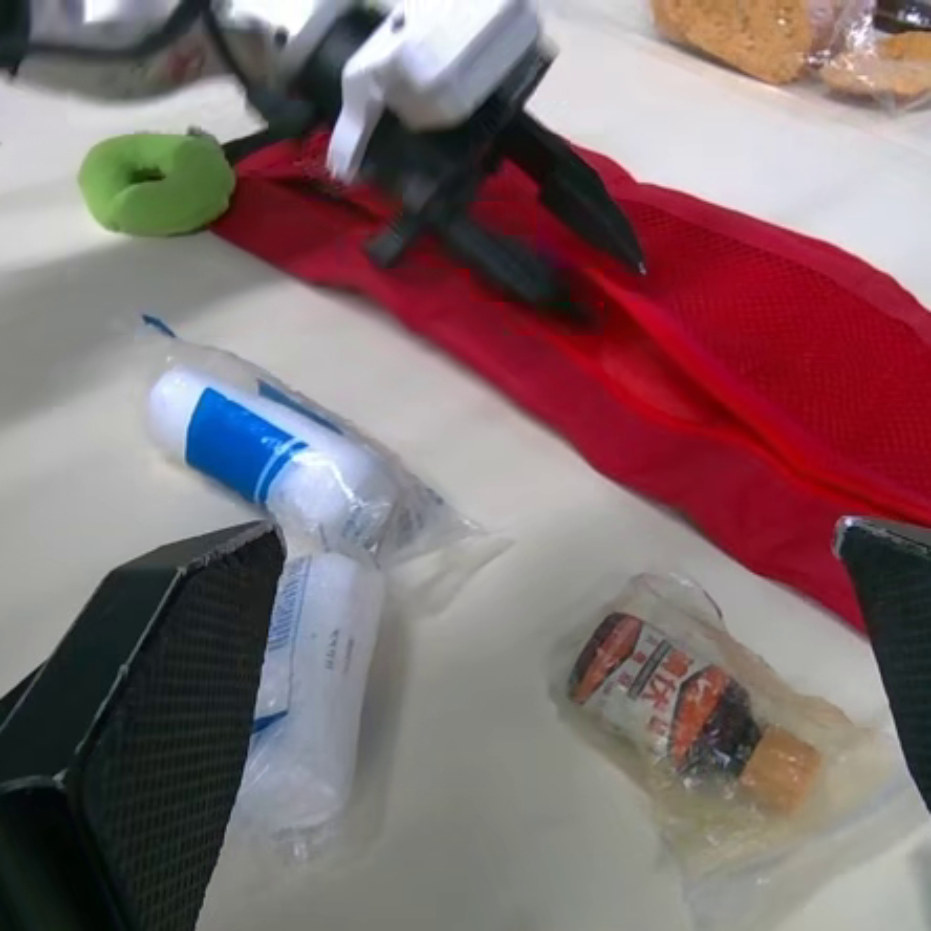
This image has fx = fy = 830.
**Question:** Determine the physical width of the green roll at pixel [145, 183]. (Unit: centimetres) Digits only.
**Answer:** 4.2

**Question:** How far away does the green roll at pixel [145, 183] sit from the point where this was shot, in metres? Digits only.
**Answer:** 0.354

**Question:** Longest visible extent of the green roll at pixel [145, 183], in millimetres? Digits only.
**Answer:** 66

